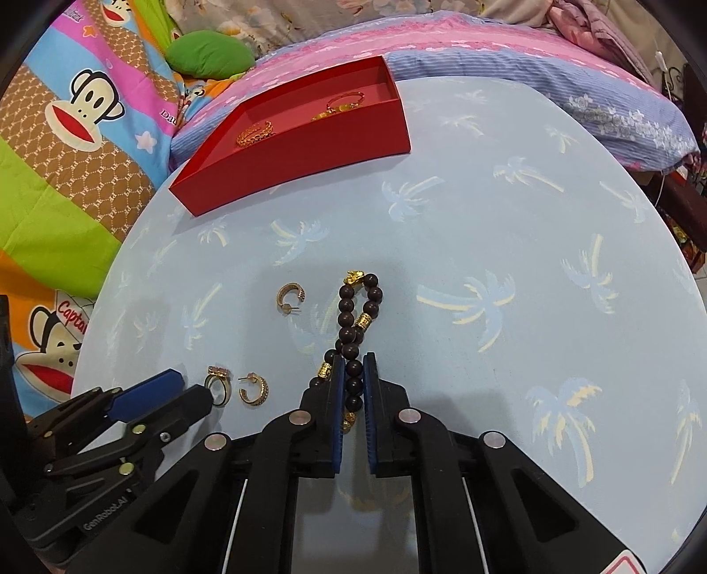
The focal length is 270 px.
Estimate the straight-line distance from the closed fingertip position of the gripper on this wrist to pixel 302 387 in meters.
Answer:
0.029

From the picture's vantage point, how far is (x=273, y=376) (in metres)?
0.140

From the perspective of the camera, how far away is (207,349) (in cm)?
16.3

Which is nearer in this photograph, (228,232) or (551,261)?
(551,261)

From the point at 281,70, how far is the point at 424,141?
0.560 meters

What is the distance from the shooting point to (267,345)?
0.151 meters

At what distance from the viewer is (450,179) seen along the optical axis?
174 millimetres

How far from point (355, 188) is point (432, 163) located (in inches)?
2.51

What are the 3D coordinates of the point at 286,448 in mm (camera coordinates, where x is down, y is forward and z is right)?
(41, 65, -18)

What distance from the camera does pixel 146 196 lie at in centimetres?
38.9

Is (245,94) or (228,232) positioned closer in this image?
(228,232)

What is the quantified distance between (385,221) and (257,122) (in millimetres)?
368

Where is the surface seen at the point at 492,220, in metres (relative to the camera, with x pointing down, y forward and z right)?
(-0.047, 0.147, 0.084)

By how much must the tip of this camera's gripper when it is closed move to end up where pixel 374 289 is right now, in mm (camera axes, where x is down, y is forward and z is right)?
(-40, 12, 9)

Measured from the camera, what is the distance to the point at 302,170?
21.8cm

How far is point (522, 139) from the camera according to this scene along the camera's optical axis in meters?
0.179

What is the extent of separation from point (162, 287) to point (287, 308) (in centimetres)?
15.9

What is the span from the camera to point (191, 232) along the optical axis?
24.5cm

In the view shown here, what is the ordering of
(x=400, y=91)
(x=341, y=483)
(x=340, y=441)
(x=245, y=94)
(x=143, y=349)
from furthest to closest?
(x=245, y=94), (x=400, y=91), (x=143, y=349), (x=341, y=483), (x=340, y=441)

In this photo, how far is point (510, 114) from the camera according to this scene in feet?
0.669

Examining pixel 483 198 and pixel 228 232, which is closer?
pixel 483 198

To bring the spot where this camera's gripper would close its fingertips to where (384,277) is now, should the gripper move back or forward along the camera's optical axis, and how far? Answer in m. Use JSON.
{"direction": "forward", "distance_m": 0.021}

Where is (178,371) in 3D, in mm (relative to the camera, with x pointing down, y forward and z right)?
(53, 162, -127)

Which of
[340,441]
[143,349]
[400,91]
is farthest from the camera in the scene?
[400,91]

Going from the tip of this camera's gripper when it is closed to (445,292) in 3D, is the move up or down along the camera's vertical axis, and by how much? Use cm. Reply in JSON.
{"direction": "up", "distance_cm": 3.9}

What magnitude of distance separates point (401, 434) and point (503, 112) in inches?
12.01

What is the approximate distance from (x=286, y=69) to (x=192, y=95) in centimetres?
31.6
